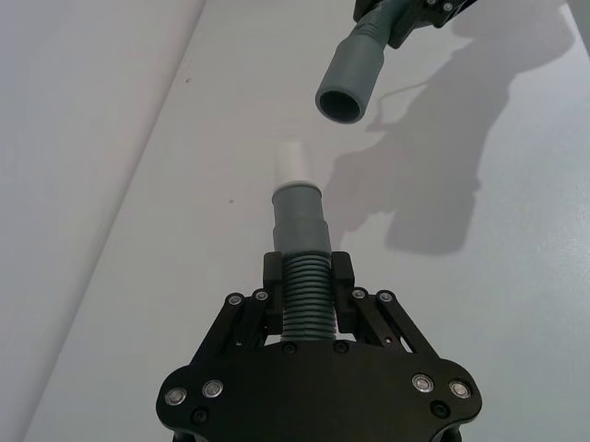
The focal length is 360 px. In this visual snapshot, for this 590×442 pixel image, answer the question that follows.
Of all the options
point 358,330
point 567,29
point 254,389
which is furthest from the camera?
point 567,29

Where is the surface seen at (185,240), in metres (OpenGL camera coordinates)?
(-0.095, -0.016, -0.317)

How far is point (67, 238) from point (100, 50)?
24.8cm

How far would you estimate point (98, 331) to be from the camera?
0.29m

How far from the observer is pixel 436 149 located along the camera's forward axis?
31.2 cm

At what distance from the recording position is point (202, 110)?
0.45 metres

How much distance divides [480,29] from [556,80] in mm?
123

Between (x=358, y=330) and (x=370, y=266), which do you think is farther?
(x=370, y=266)

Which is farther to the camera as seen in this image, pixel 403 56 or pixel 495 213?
pixel 403 56

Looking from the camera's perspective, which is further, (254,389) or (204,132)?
(204,132)

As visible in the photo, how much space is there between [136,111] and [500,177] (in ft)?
1.49

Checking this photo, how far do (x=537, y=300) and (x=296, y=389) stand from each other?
199mm

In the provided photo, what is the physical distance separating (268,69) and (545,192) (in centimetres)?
35.6

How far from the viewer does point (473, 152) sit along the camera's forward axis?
0.30 m

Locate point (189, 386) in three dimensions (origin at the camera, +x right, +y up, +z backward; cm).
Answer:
(-2.6, -4.0, -8.8)

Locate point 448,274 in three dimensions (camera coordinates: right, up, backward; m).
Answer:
(0.104, -0.035, -0.243)

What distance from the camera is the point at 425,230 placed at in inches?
10.56

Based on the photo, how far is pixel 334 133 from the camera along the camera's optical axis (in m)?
0.36

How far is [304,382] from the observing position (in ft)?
0.29

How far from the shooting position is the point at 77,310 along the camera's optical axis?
1.036 ft

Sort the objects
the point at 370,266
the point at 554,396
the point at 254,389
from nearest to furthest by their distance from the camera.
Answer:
the point at 254,389
the point at 554,396
the point at 370,266

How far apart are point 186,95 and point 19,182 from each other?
225mm

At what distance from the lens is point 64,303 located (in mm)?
328
